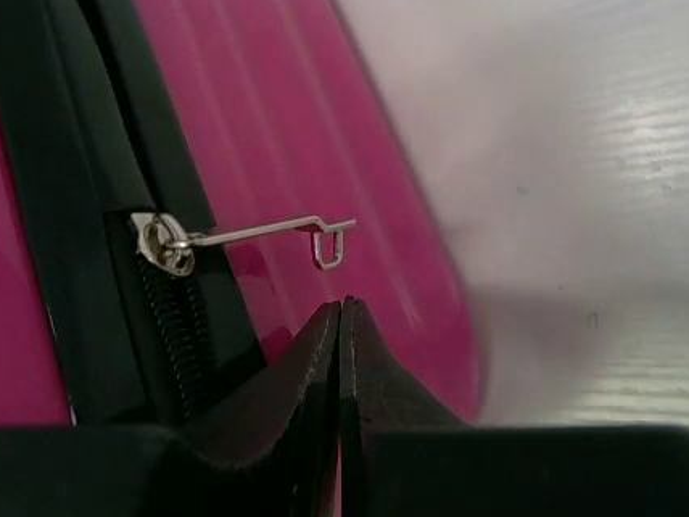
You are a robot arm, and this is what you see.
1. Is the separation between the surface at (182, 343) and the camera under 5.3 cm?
no
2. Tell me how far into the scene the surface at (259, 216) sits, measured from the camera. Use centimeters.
about 16 cm
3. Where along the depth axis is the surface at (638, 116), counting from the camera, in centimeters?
about 17 cm
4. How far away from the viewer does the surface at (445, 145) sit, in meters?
about 0.22 m
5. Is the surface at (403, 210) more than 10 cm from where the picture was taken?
yes
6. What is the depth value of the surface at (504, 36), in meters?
about 0.20 m
